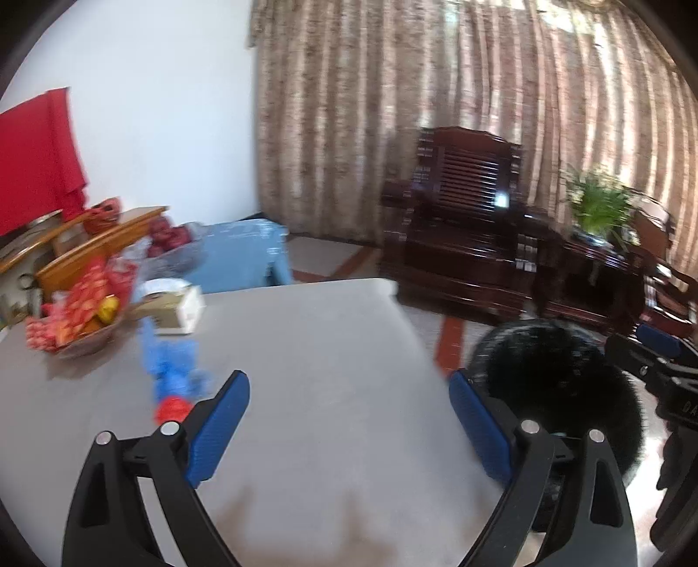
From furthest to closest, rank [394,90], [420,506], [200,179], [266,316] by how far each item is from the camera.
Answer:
[200,179]
[394,90]
[266,316]
[420,506]

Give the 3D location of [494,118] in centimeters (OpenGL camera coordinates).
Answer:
(95.6, 117.9, -128.3)

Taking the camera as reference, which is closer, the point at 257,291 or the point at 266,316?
the point at 266,316

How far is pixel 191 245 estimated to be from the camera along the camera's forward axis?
544 millimetres

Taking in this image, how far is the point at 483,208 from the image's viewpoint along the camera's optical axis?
147.1 cm

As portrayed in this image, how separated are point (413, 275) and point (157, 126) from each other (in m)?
1.93

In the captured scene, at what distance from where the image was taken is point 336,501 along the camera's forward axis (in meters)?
0.20

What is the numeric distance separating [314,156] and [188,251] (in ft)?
5.64

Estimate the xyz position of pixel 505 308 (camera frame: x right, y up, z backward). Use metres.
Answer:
(0.743, -0.056, -1.118)

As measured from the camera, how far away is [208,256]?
67.4 cm

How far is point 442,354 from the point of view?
1047 mm

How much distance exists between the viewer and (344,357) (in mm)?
366

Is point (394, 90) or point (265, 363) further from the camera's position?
point (394, 90)

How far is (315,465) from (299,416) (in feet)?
0.21

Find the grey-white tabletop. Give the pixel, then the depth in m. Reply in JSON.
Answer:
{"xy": [314, 349], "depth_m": 0.378}

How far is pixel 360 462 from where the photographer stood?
234 mm

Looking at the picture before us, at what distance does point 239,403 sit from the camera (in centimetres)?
9.3

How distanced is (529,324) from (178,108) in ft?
7.40
